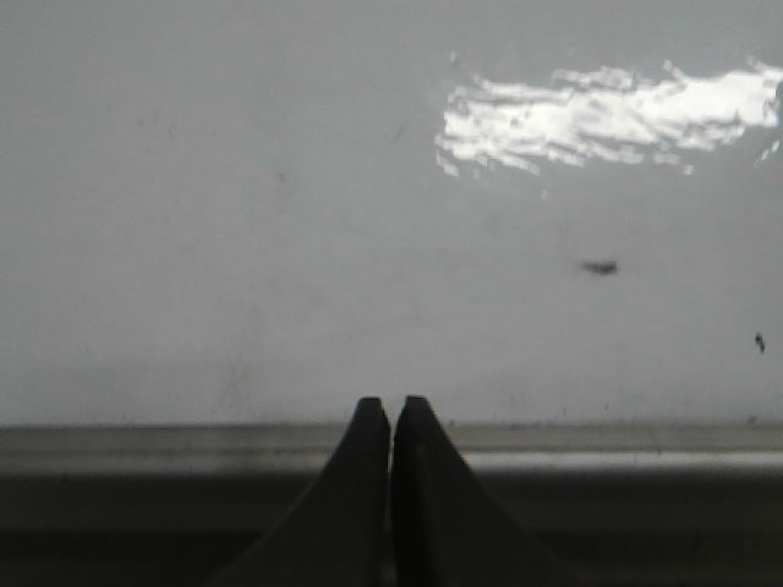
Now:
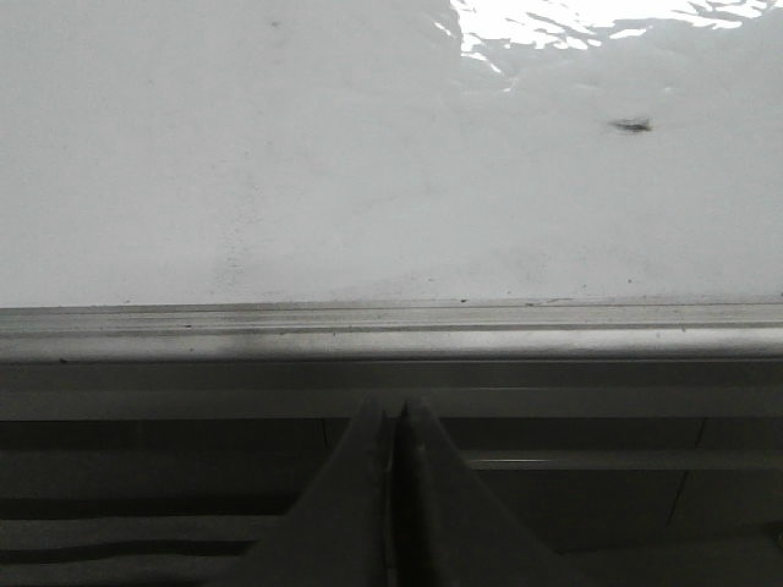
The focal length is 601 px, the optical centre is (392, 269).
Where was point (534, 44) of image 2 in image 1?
[512, 197]
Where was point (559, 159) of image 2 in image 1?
[537, 293]
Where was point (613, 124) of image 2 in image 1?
[584, 265]
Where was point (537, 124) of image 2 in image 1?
[516, 261]
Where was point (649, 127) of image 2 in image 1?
[616, 269]
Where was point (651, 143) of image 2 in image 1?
[619, 283]
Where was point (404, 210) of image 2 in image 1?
[396, 336]
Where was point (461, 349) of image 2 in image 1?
hidden
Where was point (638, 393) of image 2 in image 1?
[620, 517]
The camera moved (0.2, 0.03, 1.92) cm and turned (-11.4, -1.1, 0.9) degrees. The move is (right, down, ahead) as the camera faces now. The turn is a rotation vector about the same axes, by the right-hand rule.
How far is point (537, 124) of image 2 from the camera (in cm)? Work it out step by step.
Same point in image 1: (516, 261)
Lens distortion: small
Corrected for the turn = (516, 261) rotated by (11.4, 1.1, -0.9) degrees = (530, 137)
Shift in y = 137 - 124 = 13 px
Pixels from centre = 137 - 269 = -132 px
Depth = (focal length * move down - pixels from centre * move ahead) / shift = (601 * 0.03 - (-132) * 1.92) / 13 = (18.03 - (-253.44)) / 13 = 271.47 / 13 = 20.9 cm
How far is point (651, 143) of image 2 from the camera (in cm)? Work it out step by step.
Same point in image 1: (619, 283)
Lens distortion: small
Corrected for the turn = (619, 283) rotated by (11.4, 1.1, -0.9) degrees = (635, 158)
Shift in x = 635 - 651 = -16 px
Pixels from centre = 635 - 392 = 243 px
Depth = (focal length * move right - pixels from centre * move ahead) / shift = (601 * 0.2 - 243 * 1.92) / (-16) = (120.2 - 466.56) / (-16) = -346.36 / (-16) = 21.6 cm
